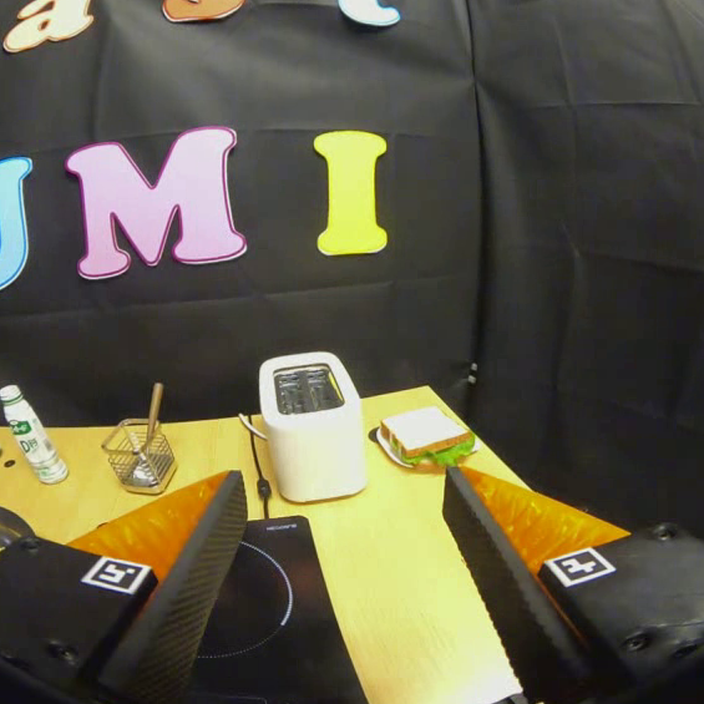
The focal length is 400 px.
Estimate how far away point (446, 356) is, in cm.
106.0
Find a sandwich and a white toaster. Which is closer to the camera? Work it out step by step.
Sandwich: at (423, 434), depth ≈ 56.2 cm
White toaster: at (313, 415), depth ≈ 46.3 cm
Comparison: 46.3 < 56.2
Closer to the camera: white toaster
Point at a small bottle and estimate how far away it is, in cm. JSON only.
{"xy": [30, 434], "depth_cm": 46.3}
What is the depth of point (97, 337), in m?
0.756
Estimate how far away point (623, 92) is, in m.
0.601
